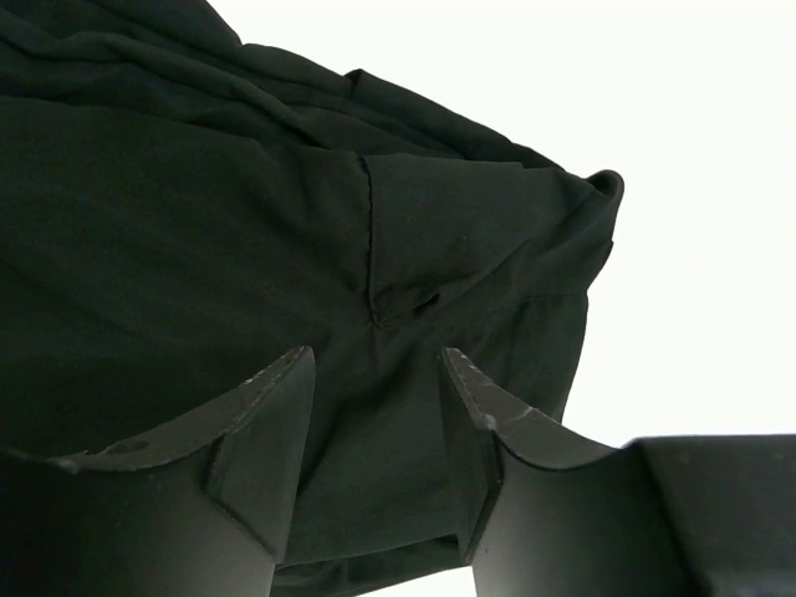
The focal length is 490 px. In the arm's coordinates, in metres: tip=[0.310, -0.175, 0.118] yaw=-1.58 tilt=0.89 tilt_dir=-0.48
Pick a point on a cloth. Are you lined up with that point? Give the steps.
Cloth: at (249, 224)
Where the gripper would land, going straight down: (309, 326)
Offset right in the image ~ -0.024 m
Offset up in the image ~ 0.043 m
Image right, in the arm's axes = (cos(yaw), sin(yaw)) = (cos(-1.58), sin(-1.58)) = (-0.009, -1.000)
Image up, in the arm's axes = (-sin(yaw), cos(yaw)) = (1.000, -0.009)
Move = offset right * image right + offset up * image up = -0.024 * (-0.009, -1.000) + 0.043 * (1.000, -0.009) = (0.043, 0.024) m
New position = tip + move = (0.310, -0.175) + (0.043, 0.024) = (0.353, -0.151) m
Length of the move = sqrt(0.043**2 + 0.024**2) = 0.049 m
Lined up (within 0.02 m)? 0.049 >= 0.02, so no
